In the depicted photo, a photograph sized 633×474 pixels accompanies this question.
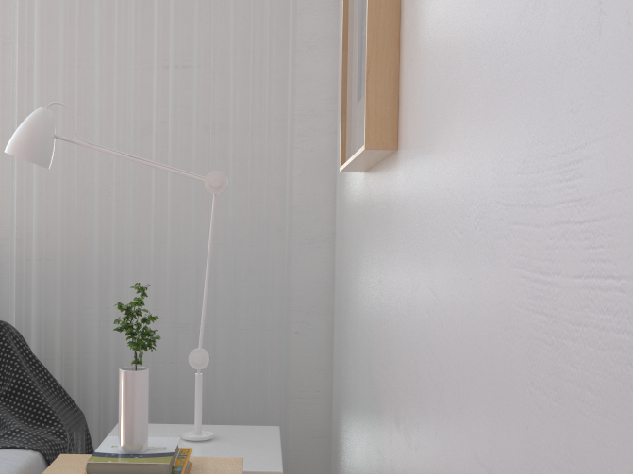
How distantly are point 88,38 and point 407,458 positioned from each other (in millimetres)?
1588

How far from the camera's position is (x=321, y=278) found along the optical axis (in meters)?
2.39

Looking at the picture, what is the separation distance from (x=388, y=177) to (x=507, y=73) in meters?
0.67

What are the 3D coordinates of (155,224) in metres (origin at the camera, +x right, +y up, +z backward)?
(-0.45, 0.03, -2.30)

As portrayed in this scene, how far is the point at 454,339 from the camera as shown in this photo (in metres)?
0.88

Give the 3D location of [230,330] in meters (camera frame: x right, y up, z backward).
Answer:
(-0.24, -0.26, -2.32)

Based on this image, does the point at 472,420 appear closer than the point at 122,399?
Yes

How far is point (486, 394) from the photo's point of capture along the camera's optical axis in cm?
75

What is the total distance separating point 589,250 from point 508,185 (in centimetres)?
18

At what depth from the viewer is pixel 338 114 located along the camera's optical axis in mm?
2362

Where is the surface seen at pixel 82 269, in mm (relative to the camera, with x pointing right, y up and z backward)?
(-644, -91, -2262)

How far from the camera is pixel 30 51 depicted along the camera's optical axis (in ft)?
7.39

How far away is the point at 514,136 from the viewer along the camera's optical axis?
684 mm

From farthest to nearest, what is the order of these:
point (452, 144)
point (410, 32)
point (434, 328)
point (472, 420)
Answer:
point (410, 32)
point (434, 328)
point (452, 144)
point (472, 420)

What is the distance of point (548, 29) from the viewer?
1.99ft

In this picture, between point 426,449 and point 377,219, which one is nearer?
point 426,449

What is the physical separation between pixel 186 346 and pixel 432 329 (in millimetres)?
1396

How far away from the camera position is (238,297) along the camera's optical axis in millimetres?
2295

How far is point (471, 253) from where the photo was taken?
82 centimetres

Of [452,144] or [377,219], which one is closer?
[452,144]

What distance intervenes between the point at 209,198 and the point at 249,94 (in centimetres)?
30

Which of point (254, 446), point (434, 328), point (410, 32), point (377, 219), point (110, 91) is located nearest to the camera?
point (434, 328)

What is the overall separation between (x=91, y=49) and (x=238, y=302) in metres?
0.80
